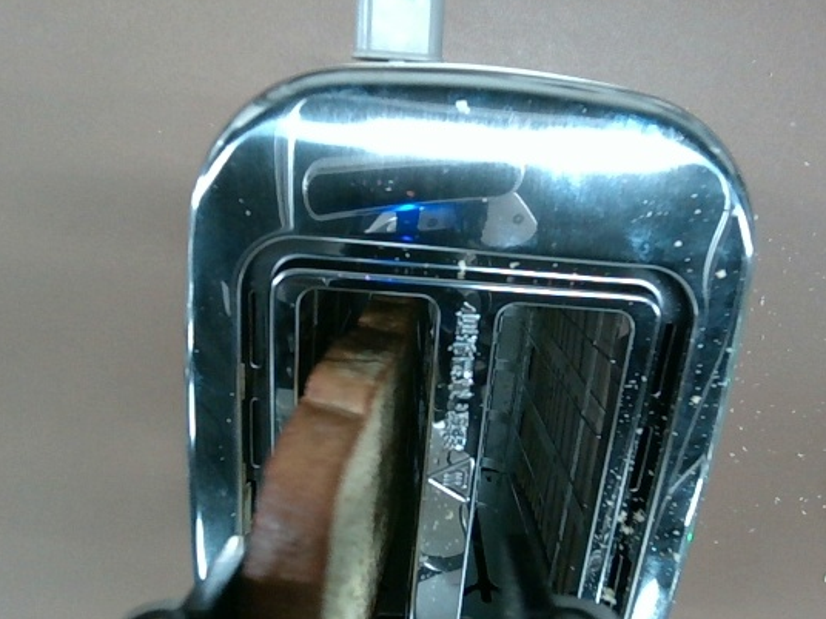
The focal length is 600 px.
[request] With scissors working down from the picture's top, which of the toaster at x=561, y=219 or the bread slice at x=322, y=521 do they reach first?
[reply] The toaster
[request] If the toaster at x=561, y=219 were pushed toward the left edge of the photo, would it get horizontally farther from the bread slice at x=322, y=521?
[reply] No
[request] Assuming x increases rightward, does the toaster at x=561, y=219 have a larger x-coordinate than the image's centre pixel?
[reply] Yes
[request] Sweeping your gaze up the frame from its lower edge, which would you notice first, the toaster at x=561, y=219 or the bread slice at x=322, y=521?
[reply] The bread slice
